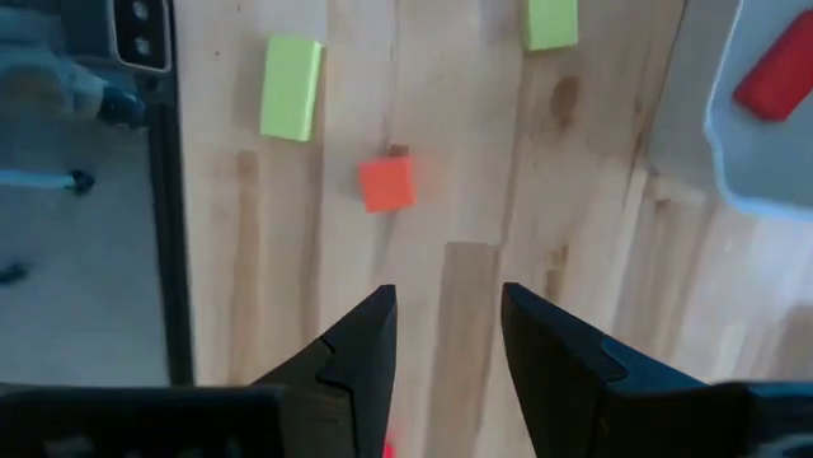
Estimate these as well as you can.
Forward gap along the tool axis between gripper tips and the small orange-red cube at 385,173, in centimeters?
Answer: About 15.1 centimeters along the axis.
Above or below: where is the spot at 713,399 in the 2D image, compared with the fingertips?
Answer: In the 2D image, the spot at 713,399 is below the fingertips.
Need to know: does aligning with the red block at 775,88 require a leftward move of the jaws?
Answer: no
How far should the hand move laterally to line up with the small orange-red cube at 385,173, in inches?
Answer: Estimate: 1.1 inches to the left.
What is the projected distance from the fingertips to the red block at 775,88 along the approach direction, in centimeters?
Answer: Around 16.8 centimeters forward.
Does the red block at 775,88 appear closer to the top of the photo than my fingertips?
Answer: Yes.
